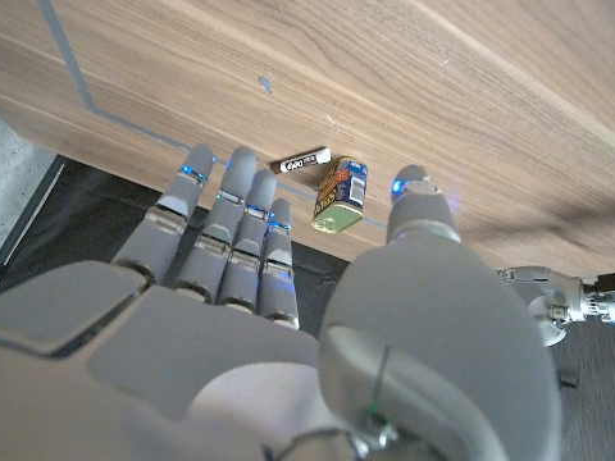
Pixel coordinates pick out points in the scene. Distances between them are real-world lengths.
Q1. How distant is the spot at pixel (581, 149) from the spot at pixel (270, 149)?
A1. My estimate is 40 cm.

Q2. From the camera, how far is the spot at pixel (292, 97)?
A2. 37 cm from the camera.

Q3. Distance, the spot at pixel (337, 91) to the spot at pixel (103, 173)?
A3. Estimated: 64 cm.

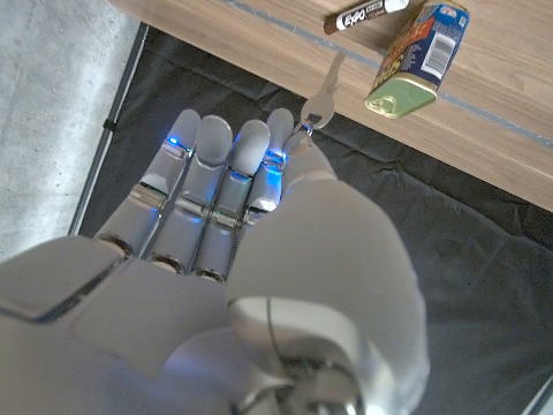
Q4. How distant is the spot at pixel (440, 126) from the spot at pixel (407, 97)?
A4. My estimate is 28 cm.

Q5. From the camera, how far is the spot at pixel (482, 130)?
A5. 49 cm from the camera.

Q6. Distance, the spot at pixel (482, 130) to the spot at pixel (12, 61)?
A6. Estimated: 89 cm.

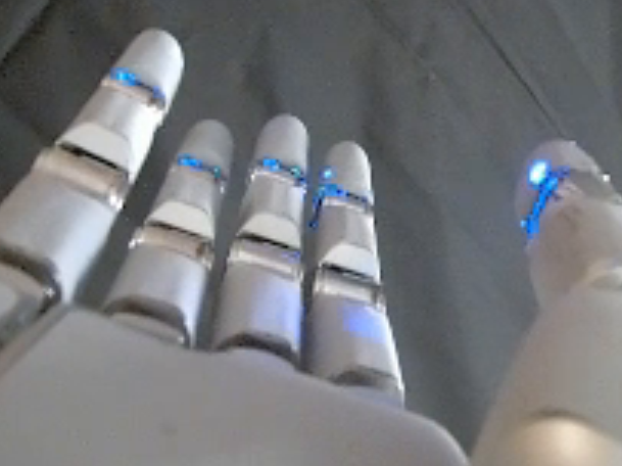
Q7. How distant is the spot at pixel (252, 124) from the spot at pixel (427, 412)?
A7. My estimate is 31 cm.

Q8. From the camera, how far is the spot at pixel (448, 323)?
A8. 68 cm from the camera.

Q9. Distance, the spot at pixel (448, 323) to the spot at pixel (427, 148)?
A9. Estimated: 16 cm.

